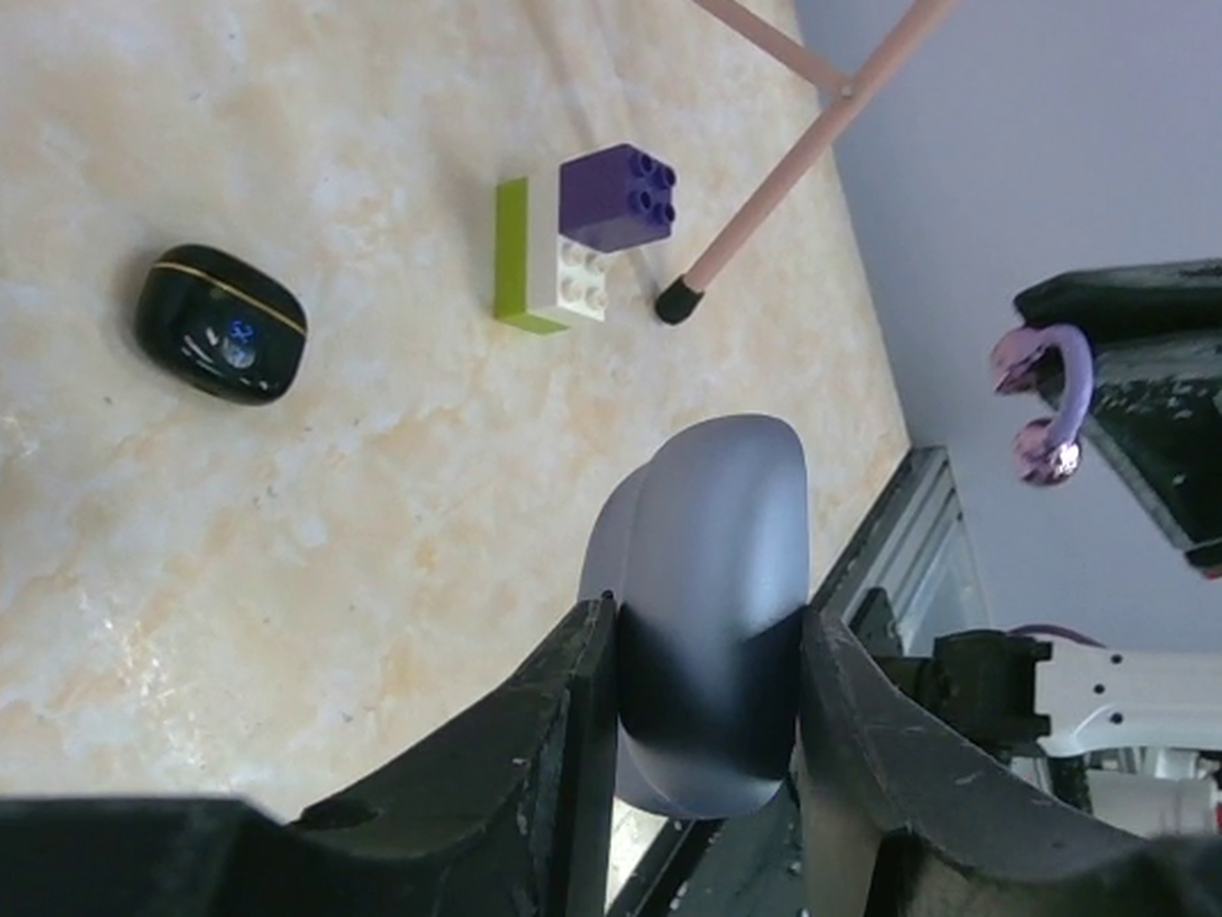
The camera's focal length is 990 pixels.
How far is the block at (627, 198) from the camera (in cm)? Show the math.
Actual span ~ 4.9 cm
Edge pixels: (559, 198), (671, 198)
Span in the image = 671 - 559 = 112 px
Depth = focal length * actual span / span in the image = 990 * 4.9 / 112 = 43.3 cm
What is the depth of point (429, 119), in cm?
42.1
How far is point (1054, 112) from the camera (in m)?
0.737
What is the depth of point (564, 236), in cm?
43.4
